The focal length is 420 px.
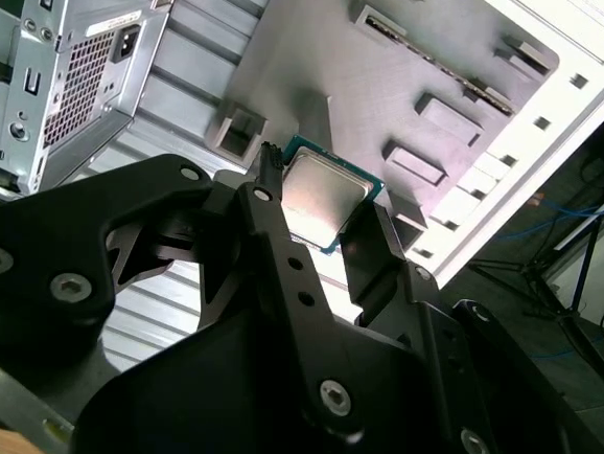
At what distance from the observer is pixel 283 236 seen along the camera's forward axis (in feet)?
0.33

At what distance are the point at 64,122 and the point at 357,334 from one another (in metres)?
0.24

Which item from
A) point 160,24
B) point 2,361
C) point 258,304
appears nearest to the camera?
point 2,361

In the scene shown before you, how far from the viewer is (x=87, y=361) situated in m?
0.07

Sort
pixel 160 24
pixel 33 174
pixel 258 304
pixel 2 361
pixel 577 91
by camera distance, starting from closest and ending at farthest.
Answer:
pixel 2 361 → pixel 258 304 → pixel 33 174 → pixel 160 24 → pixel 577 91

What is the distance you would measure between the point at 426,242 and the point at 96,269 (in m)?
0.39

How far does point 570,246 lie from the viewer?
1.30m

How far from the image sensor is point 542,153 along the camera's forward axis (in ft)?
1.23

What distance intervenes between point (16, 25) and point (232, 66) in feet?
0.59

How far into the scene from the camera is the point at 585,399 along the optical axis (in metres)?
1.92

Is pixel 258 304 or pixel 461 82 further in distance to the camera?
pixel 461 82

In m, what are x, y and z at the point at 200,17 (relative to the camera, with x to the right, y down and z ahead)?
(-0.079, -0.162, 0.313)

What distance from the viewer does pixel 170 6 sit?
0.991 feet

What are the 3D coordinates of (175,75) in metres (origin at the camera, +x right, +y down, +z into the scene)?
(-0.105, -0.125, 0.337)

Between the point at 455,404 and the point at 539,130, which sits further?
the point at 539,130

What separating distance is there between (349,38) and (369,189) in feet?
0.69

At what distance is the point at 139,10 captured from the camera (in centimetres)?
23.8

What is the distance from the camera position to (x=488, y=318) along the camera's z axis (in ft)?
0.39

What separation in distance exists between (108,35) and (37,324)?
9.83 inches

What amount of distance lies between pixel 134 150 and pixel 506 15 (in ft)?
1.07

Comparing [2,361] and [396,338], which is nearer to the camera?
[2,361]

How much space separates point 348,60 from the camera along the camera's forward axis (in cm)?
32.4

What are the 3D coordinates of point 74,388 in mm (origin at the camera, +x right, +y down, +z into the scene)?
(-35, 25, 62)
